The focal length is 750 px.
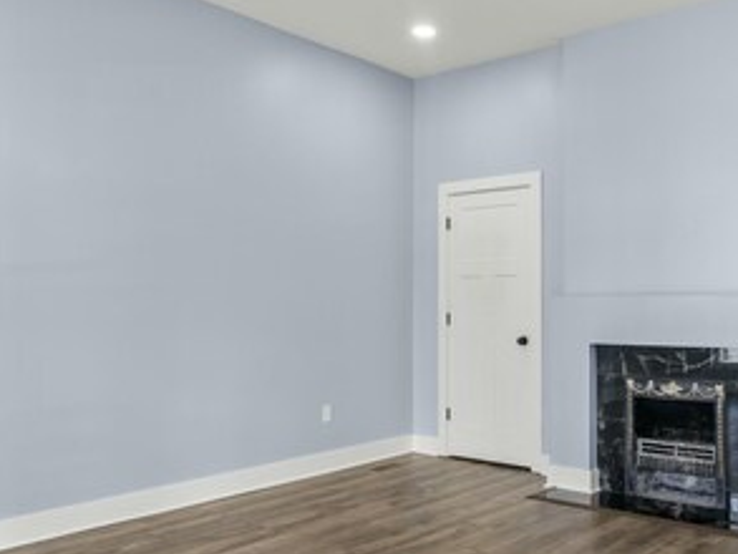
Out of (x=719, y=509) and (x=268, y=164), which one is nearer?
(x=719, y=509)

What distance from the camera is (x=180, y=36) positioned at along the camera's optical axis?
4.87 metres

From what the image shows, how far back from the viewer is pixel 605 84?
4900 mm

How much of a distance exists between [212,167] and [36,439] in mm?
1904

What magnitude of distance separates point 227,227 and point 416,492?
212cm

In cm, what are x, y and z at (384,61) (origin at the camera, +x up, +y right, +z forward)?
(167, 16, 597)

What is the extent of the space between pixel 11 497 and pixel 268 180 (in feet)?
8.02

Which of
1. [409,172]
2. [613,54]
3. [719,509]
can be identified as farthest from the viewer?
[409,172]

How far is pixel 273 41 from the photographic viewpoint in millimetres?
5379

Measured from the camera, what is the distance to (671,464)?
14.4 feet

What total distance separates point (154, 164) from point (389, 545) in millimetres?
2599

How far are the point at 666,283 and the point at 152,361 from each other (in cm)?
318

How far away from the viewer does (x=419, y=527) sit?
161 inches

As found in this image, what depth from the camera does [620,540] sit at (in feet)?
12.2

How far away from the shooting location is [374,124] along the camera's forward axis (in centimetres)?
605

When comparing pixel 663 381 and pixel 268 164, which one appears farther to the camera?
pixel 268 164

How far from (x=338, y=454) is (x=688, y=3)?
3.90 m

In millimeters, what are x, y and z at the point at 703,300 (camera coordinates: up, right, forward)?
(-141, 2001, 4223)

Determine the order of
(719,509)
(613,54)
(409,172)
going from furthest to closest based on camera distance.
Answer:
1. (409,172)
2. (613,54)
3. (719,509)

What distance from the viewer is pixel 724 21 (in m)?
4.36

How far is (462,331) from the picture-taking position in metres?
5.96

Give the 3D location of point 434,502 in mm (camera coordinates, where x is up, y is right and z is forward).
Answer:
(-1407, 425, 4595)

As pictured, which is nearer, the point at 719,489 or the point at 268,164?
the point at 719,489
